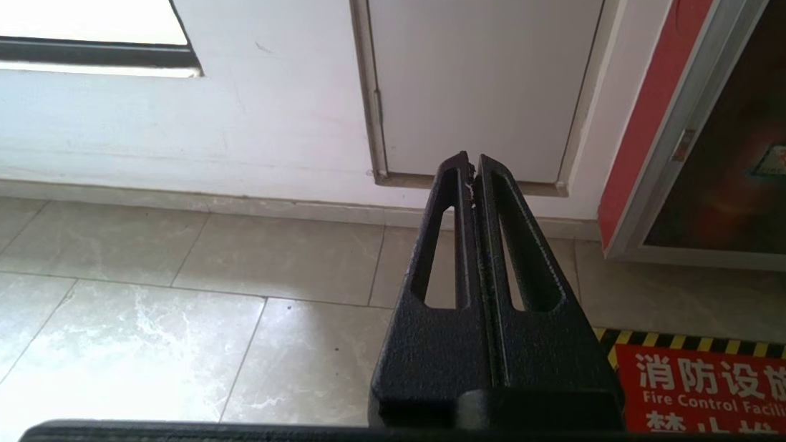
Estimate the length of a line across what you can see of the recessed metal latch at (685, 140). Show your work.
True size ≈ 7.4 cm
Edge pixels: (677, 161), (690, 128)
Apparent size = √((690 − 677)² + (161 − 128)²) = 35 px
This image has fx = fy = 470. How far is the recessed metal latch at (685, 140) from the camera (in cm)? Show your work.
Depth = focal length × true size ÷ apparent size = 470 × 7.4 ÷ 35 = 99.4 cm
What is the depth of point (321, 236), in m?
1.473
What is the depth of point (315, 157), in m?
1.332
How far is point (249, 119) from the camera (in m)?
1.255
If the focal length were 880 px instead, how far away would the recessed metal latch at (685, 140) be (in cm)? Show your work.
Depth = focal length × true size ÷ apparent size = 880 × 7.4 ÷ 35 = 186.1 cm
